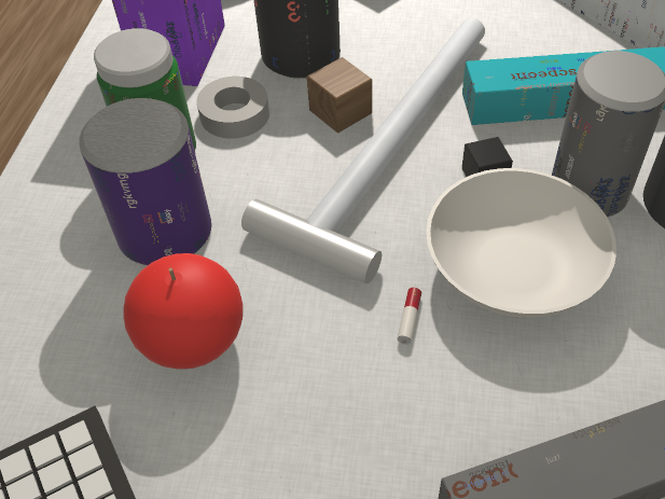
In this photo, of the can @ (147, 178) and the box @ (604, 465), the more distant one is the can.
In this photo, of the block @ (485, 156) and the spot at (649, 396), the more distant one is the block @ (485, 156).
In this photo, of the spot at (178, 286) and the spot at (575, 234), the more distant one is the spot at (575, 234).
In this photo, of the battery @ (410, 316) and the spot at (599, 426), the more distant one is the battery @ (410, 316).
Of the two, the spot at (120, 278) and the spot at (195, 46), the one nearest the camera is the spot at (120, 278).
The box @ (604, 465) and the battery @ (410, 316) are 0.169 metres apart.
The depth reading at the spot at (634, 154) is 0.573 metres.
